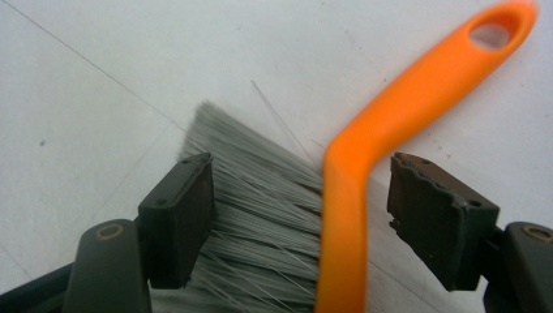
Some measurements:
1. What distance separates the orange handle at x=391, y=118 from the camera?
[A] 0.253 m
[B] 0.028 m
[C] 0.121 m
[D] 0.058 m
[C]
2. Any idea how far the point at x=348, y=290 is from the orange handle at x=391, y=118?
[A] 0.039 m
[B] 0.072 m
[B]
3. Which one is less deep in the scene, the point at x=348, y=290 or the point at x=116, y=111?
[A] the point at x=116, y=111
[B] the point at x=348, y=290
[B]
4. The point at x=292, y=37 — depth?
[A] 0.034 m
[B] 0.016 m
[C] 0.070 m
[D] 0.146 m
[D]
